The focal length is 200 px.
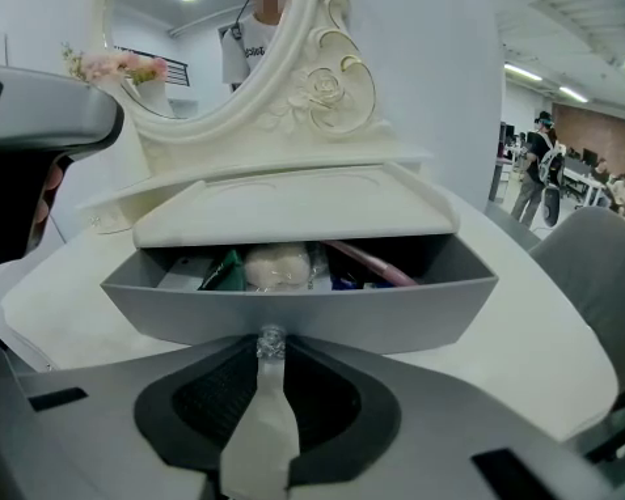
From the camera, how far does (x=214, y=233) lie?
12.4 centimetres

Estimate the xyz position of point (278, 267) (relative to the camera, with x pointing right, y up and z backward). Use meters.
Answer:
(-0.023, -0.012, -0.134)

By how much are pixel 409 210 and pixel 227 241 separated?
0.426 feet

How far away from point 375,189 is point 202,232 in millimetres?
151

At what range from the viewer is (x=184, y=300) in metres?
0.10

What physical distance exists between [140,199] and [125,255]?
14.3 centimetres

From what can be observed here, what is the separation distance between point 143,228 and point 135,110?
0.39 meters

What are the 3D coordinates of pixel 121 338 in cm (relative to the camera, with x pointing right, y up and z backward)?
(-16.5, -8.2, -11.7)

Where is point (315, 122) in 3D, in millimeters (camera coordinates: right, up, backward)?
(11, 224, -312)

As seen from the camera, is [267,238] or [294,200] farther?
[294,200]

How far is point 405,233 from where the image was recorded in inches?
4.77

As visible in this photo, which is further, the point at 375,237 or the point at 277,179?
the point at 277,179

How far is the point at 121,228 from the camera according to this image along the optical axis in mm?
315

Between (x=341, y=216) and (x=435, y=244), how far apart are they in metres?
0.08

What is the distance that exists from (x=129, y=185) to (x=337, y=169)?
40.4 centimetres

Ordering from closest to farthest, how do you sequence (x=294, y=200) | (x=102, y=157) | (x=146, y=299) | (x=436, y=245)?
1. (x=146, y=299)
2. (x=436, y=245)
3. (x=294, y=200)
4. (x=102, y=157)

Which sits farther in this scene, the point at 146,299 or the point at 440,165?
the point at 440,165

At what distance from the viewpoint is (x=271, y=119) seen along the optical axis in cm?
31.2

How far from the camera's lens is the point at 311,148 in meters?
0.34

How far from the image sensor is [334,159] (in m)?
0.23

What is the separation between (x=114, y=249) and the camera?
0.26m

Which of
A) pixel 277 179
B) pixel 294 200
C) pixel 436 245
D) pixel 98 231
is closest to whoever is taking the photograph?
pixel 436 245

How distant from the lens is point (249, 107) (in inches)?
11.44
